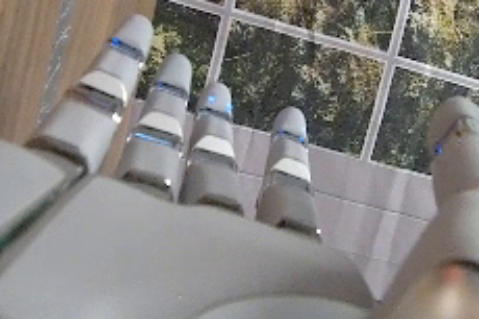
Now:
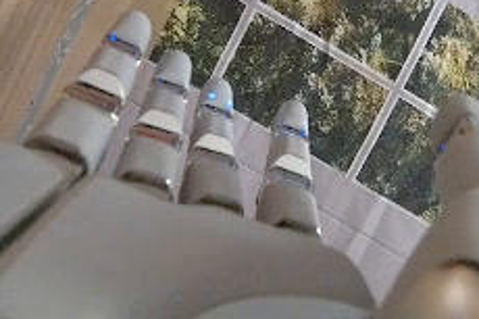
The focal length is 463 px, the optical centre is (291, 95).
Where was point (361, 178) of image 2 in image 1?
[376, 155]
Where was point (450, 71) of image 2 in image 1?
[441, 26]
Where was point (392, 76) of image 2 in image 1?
[383, 46]
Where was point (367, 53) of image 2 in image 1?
[353, 30]
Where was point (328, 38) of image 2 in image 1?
[310, 26]
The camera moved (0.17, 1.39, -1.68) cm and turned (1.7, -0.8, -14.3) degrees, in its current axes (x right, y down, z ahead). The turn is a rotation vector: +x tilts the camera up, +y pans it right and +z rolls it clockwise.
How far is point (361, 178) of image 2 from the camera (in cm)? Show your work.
In image 1: (376, 155)
Lens distortion: small, but non-square pixels can throw off triangulation
Depth by eye ≈ 57.3 cm
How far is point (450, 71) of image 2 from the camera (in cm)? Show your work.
In image 1: (441, 26)
Lens distortion: small, but non-square pixels can throw off triangulation
Depth by eye ≈ 57.1 cm
